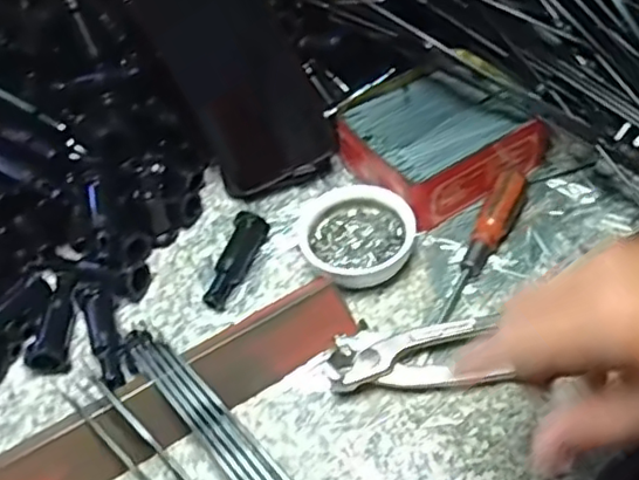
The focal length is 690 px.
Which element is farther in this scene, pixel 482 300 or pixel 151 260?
pixel 151 260

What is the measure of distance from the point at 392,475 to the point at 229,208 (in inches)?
8.94

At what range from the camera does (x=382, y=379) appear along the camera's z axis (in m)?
0.387

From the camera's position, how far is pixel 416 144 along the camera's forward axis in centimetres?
47.8

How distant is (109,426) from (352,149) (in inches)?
9.43

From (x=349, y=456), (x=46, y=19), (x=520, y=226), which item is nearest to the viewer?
(x=349, y=456)

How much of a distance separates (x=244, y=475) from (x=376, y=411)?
0.080m

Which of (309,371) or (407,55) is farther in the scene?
(407,55)

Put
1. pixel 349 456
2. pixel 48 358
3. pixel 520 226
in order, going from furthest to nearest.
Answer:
pixel 520 226
pixel 48 358
pixel 349 456

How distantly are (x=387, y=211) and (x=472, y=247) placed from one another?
6.3 cm

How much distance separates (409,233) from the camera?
1.455ft

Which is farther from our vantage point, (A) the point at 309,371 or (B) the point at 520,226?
(B) the point at 520,226

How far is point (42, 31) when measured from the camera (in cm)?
51.4

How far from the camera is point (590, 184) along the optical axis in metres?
0.477

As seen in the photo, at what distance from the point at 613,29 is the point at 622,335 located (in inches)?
11.22

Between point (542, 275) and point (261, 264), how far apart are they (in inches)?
7.19

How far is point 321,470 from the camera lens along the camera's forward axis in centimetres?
36.8

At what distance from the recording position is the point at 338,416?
0.386 meters

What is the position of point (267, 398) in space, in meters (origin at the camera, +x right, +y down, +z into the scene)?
(-0.030, 0.091, 0.400)

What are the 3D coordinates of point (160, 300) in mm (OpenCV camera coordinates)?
(-102, 39, 455)

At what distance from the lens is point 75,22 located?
0.509 meters

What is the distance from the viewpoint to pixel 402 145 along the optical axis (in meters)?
0.477

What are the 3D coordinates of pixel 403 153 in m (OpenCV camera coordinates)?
(0.058, -0.059, 0.473)
